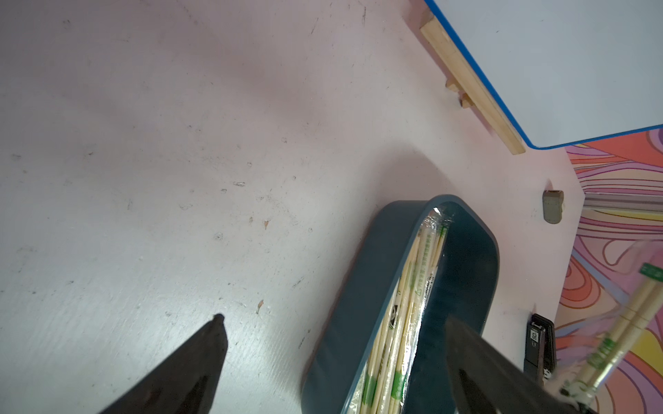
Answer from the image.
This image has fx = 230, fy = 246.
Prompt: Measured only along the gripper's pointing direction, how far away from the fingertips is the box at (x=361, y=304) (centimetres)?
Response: around 7.3 cm

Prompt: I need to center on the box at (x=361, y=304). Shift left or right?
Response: right

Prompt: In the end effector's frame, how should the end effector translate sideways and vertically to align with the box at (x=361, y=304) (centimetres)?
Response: right: 2.4 cm; down: 6.7 cm

